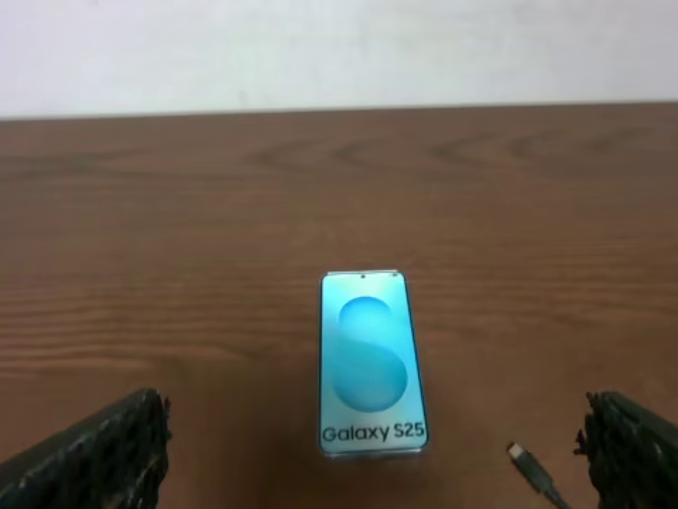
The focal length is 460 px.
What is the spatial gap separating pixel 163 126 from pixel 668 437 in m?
0.574

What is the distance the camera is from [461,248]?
16.03 inches

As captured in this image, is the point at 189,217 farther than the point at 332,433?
Yes

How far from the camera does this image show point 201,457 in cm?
28.5

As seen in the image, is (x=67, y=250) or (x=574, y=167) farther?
(x=574, y=167)

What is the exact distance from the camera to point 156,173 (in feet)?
1.598

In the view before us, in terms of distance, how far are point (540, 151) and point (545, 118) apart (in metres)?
0.086

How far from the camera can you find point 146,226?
1.408ft

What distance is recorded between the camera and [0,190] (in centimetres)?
46.8

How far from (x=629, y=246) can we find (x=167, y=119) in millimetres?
523

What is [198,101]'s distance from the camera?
1.859 ft

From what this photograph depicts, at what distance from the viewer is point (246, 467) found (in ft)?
0.918

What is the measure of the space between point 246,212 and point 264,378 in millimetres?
177

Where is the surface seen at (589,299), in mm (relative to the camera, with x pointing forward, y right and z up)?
(365, 208, -37)

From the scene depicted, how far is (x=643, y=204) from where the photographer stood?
450mm

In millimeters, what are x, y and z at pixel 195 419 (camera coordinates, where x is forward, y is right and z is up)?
(301, -91, -106)

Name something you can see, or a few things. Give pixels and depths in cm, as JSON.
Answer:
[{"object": "charger", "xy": [527, 464], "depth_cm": 27.1}, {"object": "phone", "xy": [370, 364], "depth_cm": 31.7}]

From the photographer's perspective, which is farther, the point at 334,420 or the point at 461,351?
the point at 461,351
